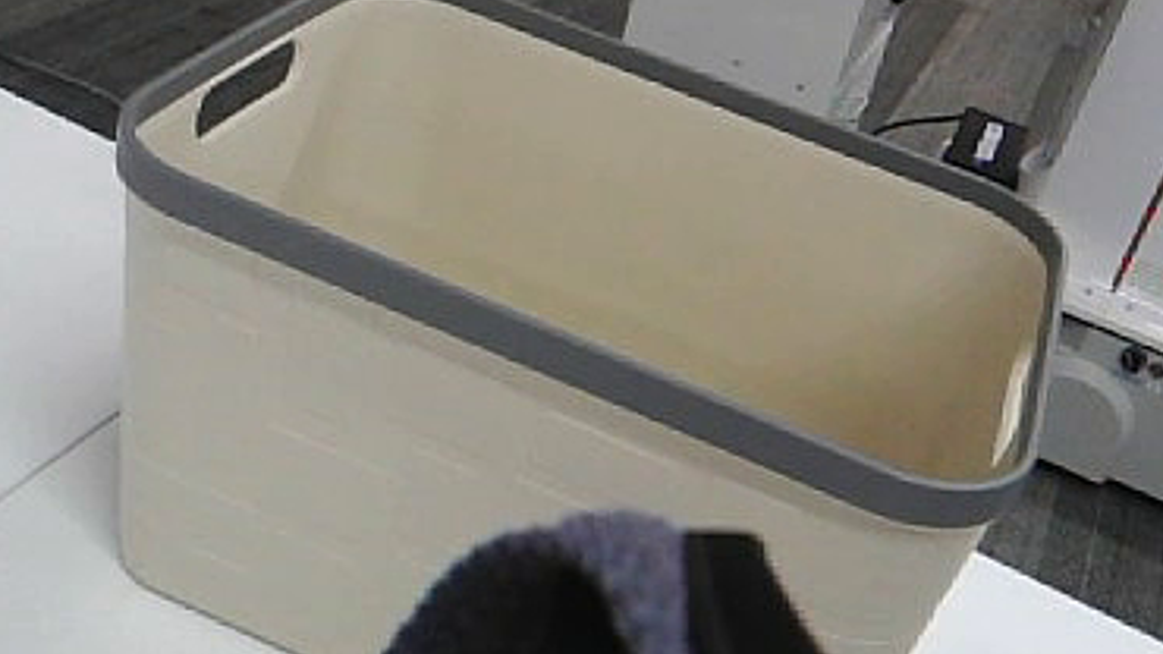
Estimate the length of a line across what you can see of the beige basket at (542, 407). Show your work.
Real size ≈ 35.9 cm
Edges: (123, 307), (1049, 363)
Size in the image = √((1049 - 123)² + (363 - 307)²) = 928 px
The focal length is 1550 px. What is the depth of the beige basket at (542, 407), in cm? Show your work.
Distance = focal length × real size / size in the image = 1550 × 35.9 / 928 = 60.0 cm
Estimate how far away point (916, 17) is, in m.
3.745
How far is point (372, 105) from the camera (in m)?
0.772
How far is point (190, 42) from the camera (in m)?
2.751
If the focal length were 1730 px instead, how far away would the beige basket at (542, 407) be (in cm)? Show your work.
Distance = focal length × real size / size in the image = 1730 × 35.9 / 928 = 66.9 cm
